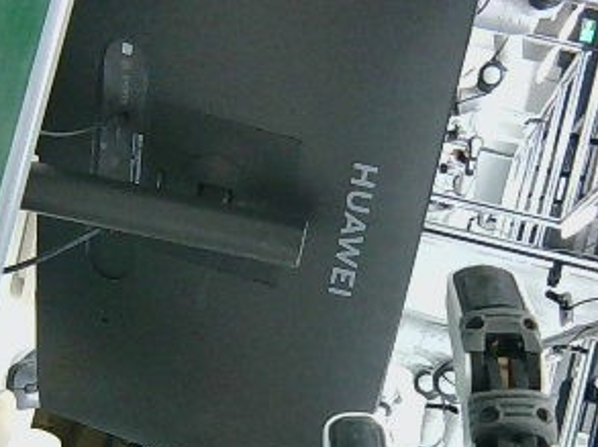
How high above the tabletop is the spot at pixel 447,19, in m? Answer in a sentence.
Measured up from the tabletop, the spot at pixel 447,19 is at 0.127 meters.

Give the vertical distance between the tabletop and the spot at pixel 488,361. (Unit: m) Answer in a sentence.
Measured up from the tabletop, the spot at pixel 488,361 is at 0.143 meters.

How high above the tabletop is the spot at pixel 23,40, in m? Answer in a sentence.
Relative to the tabletop, the height of the spot at pixel 23,40 is 0.000 meters.

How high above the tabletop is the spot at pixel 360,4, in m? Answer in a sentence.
The spot at pixel 360,4 is 0.067 meters above the tabletop.

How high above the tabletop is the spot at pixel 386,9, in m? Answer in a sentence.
Measured up from the tabletop, the spot at pixel 386,9 is at 0.085 meters.

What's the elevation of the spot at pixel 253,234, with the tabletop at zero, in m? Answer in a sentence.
The spot at pixel 253,234 is 0.033 meters above the tabletop.

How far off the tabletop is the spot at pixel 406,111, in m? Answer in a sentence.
The spot at pixel 406,111 is 0.115 meters above the tabletop.

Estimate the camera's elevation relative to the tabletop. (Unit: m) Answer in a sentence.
The camera is 0.114 meters above the tabletop.

